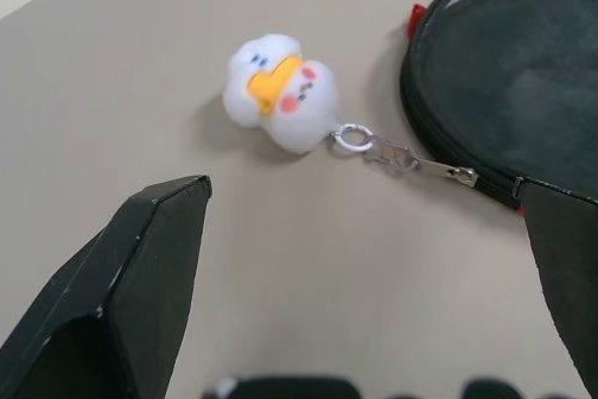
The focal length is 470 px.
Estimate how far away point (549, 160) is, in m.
0.202
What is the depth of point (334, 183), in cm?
23.9
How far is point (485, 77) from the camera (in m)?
0.243
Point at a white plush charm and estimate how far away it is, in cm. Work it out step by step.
Location: (280, 93)
Endpoints: (235, 53), (326, 135)
Size in the image = √((326 − 235)² + (135 − 53)²) = 122 px
Real size ≈ 6.6 cm
Distance from the camera = focal length × real size ÷ size in the image = 470 × 6.6 ÷ 122 = 25.4 cm
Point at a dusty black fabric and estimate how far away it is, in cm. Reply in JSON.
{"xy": [565, 83], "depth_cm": 23.3}
